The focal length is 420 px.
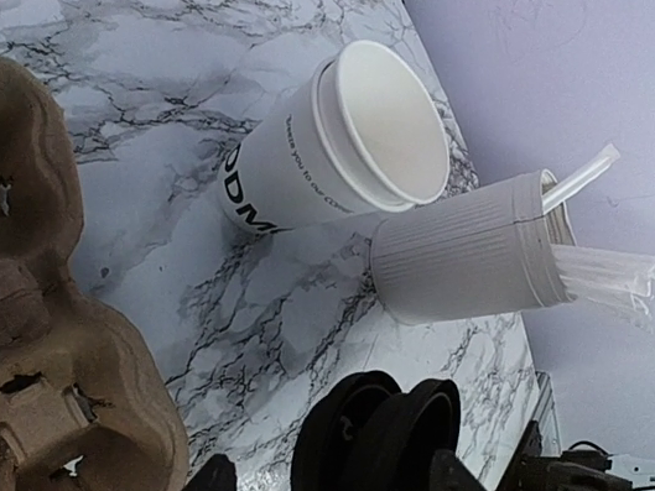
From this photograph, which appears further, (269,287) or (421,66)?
(421,66)

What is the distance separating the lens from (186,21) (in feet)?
0.89

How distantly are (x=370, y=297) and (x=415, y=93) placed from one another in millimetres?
181

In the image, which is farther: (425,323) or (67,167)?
(425,323)

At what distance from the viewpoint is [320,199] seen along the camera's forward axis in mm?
208

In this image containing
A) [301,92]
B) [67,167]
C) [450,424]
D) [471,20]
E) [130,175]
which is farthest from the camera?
[471,20]

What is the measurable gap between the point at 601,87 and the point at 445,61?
0.25m

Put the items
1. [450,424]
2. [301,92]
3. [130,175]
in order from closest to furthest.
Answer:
[450,424]
[301,92]
[130,175]

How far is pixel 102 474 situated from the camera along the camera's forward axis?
5.91 inches

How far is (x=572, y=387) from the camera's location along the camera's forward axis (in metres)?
0.63

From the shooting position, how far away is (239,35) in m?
0.31

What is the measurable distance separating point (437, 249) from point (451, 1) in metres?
0.49

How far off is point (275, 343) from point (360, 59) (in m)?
0.18

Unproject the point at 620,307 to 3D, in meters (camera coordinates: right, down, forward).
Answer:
(0.191, 0.039, 0.225)

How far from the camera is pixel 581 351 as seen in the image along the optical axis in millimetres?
607

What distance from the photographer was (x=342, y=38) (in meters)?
0.41

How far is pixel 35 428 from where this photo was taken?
0.477 ft

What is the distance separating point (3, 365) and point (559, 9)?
700mm

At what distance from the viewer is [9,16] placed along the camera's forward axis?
0.18 m

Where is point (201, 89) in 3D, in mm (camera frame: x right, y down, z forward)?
(-88, -109, 271)

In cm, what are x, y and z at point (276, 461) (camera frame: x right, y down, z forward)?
(-3.3, 14.2, 24.8)

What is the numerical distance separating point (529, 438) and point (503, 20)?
2.079ft

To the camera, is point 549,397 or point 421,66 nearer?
point 421,66
